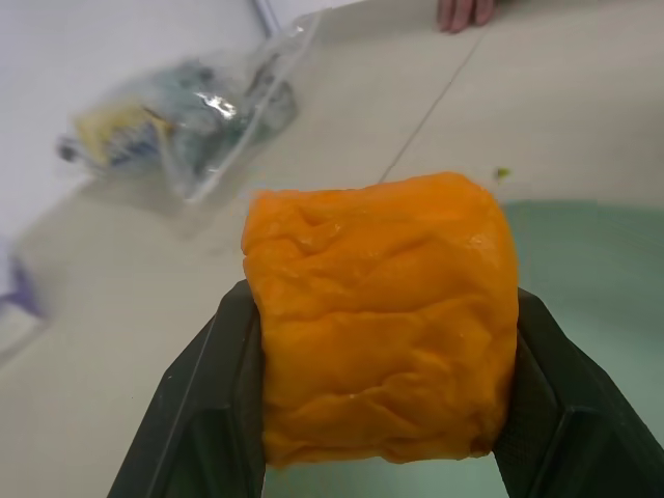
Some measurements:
So how far away from us is pixel [434, 129] in this picture? Roughly is fine. Write numbers in words.
Answer: Thirty-one centimetres
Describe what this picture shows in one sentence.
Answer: A dark gripper holds a wrinkled orange object above a pale table with a flat green area, while a clear plastic bag of items and part of a person's hand are visible in the blurry background.
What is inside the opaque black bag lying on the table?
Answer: The bag on the table is clear plastic, not opaque black.
Compare the depth of pixel [452, 284] and pixel [136, 119]. Which is farther?
Answer: Pixel [136, 119]
distance camera the spot at [380, 315]
Roughly is fine. Write numbers in words.
Answer: Seven centimetres
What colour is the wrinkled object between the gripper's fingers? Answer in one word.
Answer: Orange
